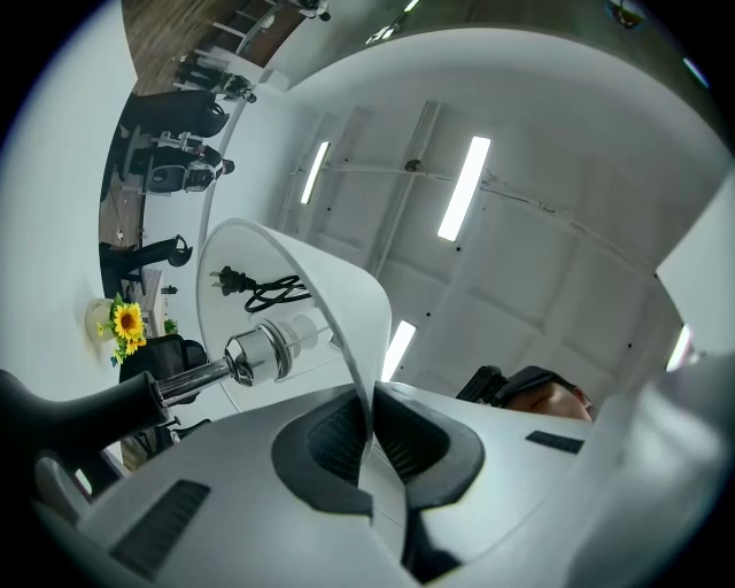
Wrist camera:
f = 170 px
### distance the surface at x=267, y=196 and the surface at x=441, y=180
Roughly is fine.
354cm.

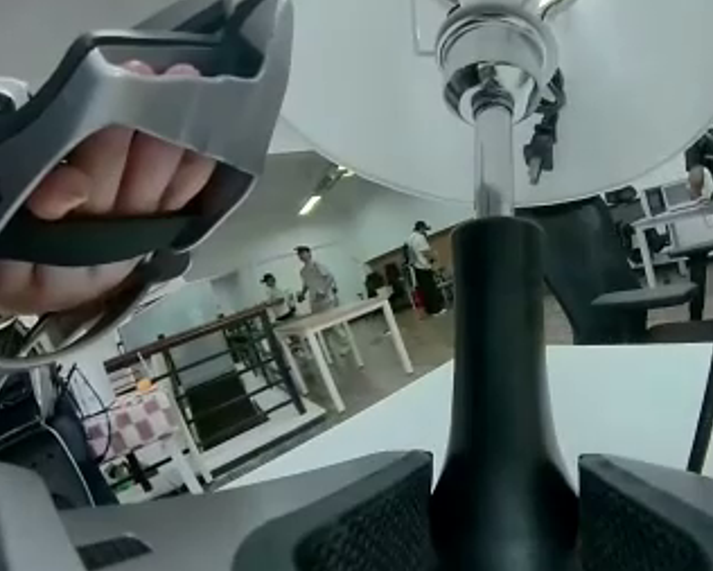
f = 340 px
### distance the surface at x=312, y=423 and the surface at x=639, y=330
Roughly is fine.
254cm.

